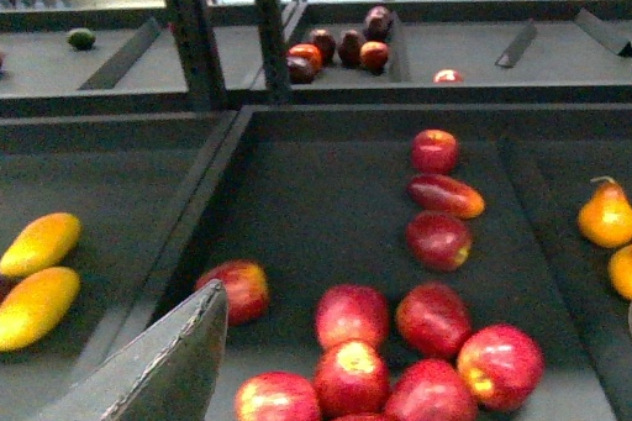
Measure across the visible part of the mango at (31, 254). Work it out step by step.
Physical size ≈ 11.4 cm
Edge pixels: (9, 277), (71, 215)
Apparent size = sqrt((71 - 9)^2 + (277 - 215)^2) = 88 px
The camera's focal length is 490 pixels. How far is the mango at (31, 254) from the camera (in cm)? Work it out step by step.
Distance = focal length * physical size / apparent size = 490 * 11.4 / 88 = 63.5 cm
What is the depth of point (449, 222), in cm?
67.5
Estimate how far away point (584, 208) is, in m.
0.724
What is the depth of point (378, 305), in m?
0.558
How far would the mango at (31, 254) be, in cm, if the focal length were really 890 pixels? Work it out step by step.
Distance = focal length * physical size / apparent size = 890 * 11.4 / 88 = 115.3 cm
